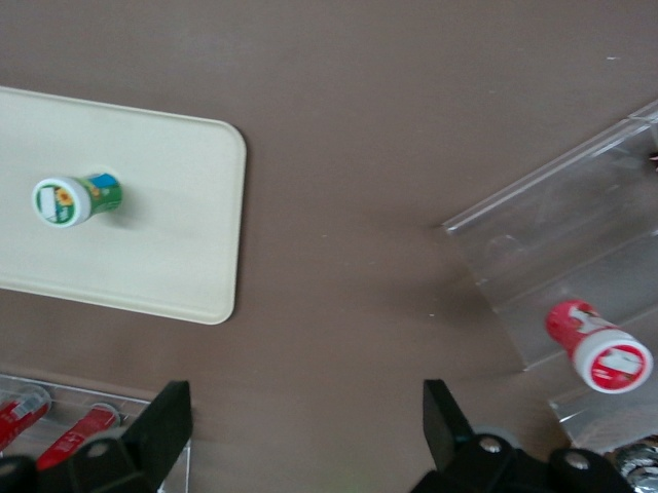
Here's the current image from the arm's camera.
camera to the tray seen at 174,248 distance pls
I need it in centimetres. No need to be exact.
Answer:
52 cm
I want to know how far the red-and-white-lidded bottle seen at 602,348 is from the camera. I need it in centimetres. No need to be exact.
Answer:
33 cm
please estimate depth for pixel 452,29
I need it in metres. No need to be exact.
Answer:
0.42 m
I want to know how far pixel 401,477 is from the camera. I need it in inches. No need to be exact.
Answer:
24 in
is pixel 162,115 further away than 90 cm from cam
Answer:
no
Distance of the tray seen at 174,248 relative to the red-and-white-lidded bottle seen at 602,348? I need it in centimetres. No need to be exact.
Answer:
48 cm
